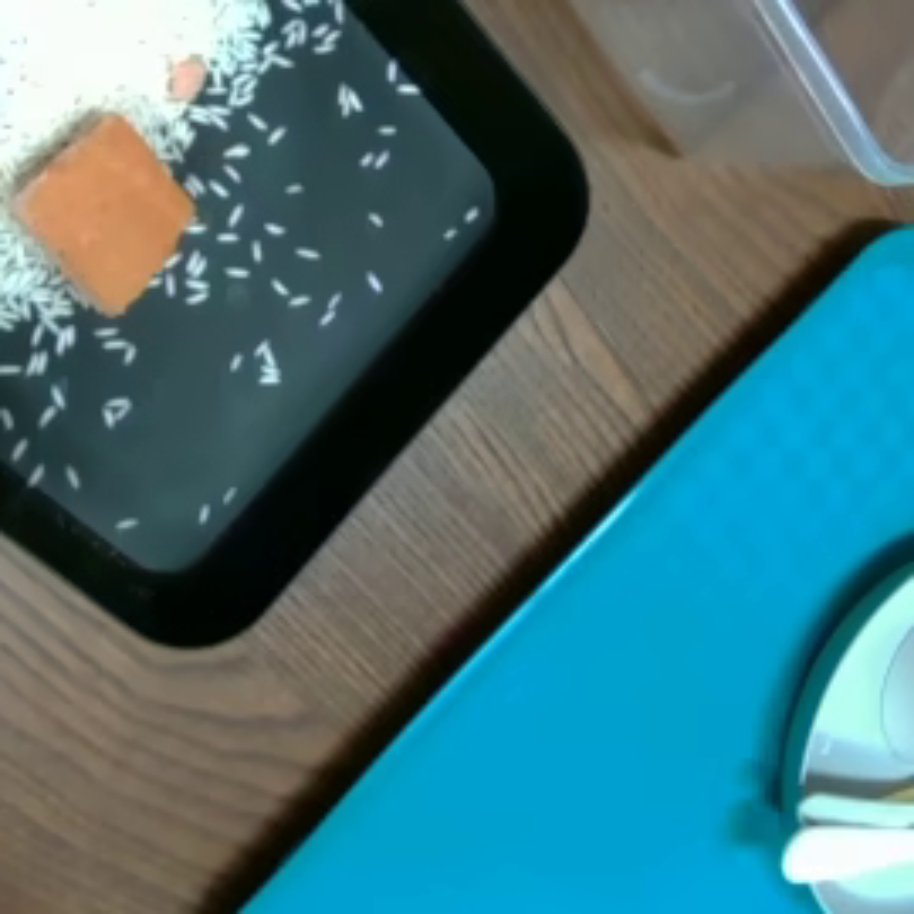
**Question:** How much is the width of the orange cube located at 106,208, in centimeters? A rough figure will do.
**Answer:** It's about 4 cm across.

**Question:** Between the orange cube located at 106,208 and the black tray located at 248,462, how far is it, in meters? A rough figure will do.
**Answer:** I get 0.09 m.

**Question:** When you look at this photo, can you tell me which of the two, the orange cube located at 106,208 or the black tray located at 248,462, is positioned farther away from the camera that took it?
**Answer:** The farther one is the black tray.

